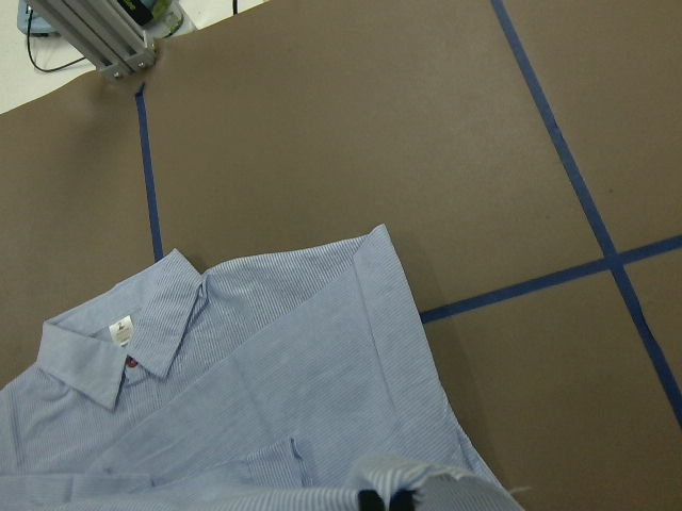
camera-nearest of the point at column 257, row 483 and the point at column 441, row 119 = the point at column 257, row 483
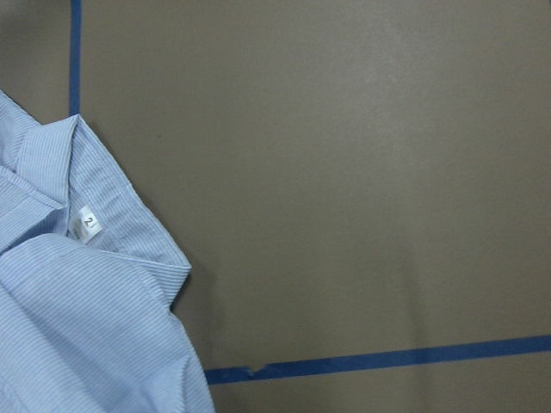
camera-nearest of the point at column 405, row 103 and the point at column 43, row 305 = the point at column 43, row 305
